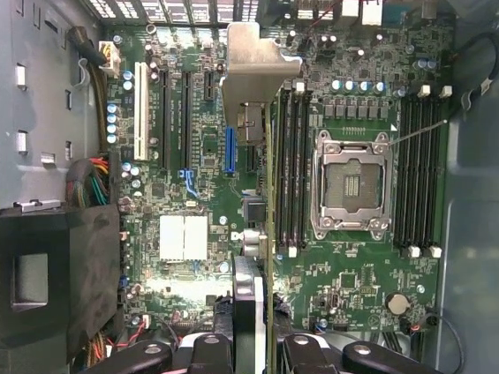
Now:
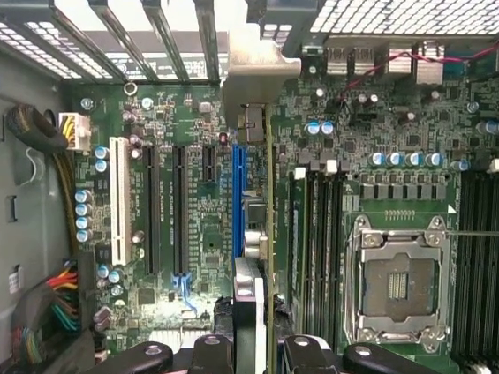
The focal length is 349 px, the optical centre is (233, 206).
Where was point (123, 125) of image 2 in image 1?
[144, 57]
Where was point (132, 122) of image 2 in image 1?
[151, 54]
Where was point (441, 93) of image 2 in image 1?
[385, 37]
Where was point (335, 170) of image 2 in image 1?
[302, 90]
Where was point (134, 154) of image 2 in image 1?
[153, 76]
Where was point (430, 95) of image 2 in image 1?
[376, 38]
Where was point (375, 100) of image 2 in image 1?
[334, 40]
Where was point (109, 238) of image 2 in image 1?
[132, 142]
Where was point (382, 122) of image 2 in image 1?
[341, 59]
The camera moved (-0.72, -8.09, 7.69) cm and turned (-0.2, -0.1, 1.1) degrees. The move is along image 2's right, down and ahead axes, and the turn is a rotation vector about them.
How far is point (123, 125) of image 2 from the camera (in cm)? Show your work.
Match in image 1: (144, 57)
Lens distortion: small
Corrected for the turn = (144, 57) rotated by (0.2, 0.1, -1.1) degrees = (142, 57)
Shift in y = 57 - 125 = -68 px
Pixels from centre = 57 - 206 = -149 px
Depth = (focal length * move down - pixels from centre * move ahead) / shift = (349 * (-8.09) - (-149) * 7.69) / (-68) = (-2823.41 - (-1145.81)) / (-68) = -1677.6 / (-68) = 24.7 cm
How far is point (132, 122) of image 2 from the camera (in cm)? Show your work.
Match in image 1: (151, 54)
Lens distortion: small
Corrected for the turn = (151, 54) rotated by (0.2, 0.1, -1.1) degrees = (149, 54)
Shift in y = 54 - 122 = -68 px
Pixels from centre = 54 - 206 = -152 px
Depth = (focal length * move down - pixels from centre * move ahead) / shift = (349 * (-8.09) - (-152) * 7.69) / (-68) = (-2823.41 - (-1168.88)) / (-68) = -1654.53 / (-68) = 24.3 cm
